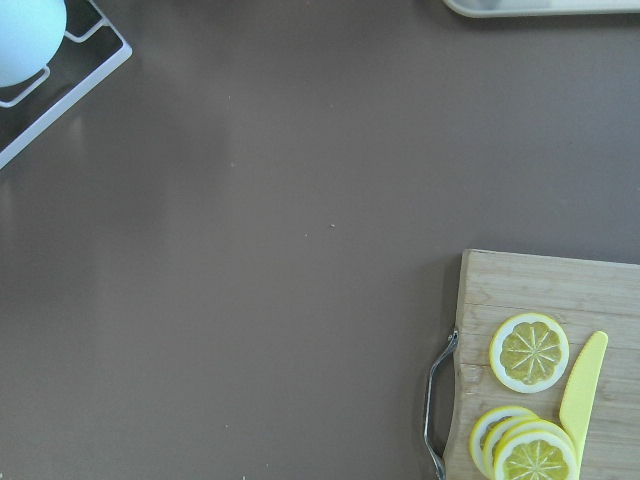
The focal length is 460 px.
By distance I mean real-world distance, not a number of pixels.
Tell me how far it is between the point at <423, 357> and the point at <39, 430>. Reply in plain English.
Answer: Roughly 29.9 centimetres.
How far from the camera would you say the point at <526, 309> is? Reply in plain English.
Answer: 34.2 centimetres or so.
At what distance from the camera does the point at <423, 357> appear? Reply in plain English.
Answer: About 35.7 centimetres from the camera.
how far away is the point at <80, 310> from the camera in this shot
Reply in plain English.
Answer: 35.4 centimetres or so.
Say how far the point at <80, 310> is from the point at <445, 112>. Reply in plain English.
Answer: The distance is about 31.9 centimetres.
Camera-to-point at <378, 255> range? Reply in plain English.
Answer: About 35.8 centimetres.
